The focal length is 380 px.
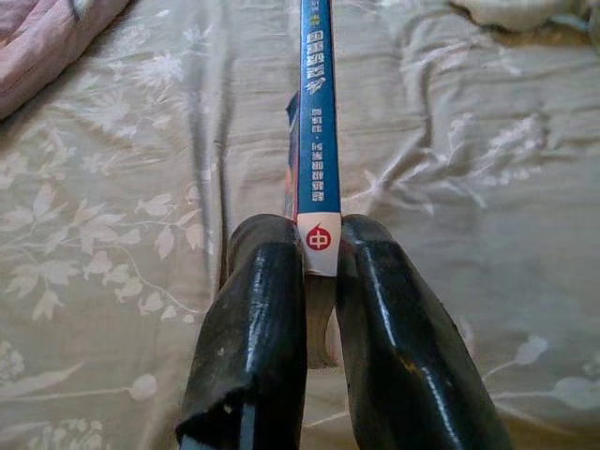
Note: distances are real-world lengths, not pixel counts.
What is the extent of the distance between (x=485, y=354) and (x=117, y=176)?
0.412 metres

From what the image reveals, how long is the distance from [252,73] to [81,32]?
0.277 m

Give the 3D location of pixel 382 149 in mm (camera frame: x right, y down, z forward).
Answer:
(98, -82, 422)

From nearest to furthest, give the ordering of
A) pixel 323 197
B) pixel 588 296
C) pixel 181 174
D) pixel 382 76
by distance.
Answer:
pixel 323 197 < pixel 588 296 < pixel 181 174 < pixel 382 76

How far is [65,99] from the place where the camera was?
20.39 inches

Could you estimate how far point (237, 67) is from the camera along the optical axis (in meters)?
0.525

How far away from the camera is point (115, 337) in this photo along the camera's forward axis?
32.7 centimetres

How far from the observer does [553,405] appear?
0.891 ft

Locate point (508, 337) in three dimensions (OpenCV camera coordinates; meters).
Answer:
(0.171, 0.092, 0.298)

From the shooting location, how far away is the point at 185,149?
0.444 m

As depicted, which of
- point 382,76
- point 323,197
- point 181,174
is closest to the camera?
point 323,197

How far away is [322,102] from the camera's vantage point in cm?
10.9

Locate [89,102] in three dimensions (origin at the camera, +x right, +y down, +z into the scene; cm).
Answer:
(-28.3, -16.4, 51.2)

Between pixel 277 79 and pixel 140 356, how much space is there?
37.7 cm

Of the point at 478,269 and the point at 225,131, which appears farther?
the point at 225,131

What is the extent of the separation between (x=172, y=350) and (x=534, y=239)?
338 millimetres

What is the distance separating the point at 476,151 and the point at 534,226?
104 millimetres

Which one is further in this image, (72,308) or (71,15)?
(71,15)

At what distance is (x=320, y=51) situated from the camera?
0.120 m

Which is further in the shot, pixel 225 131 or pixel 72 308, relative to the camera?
pixel 225 131

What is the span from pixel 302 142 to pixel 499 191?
13.47 inches

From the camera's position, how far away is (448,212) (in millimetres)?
369

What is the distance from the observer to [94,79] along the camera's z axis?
0.539 m
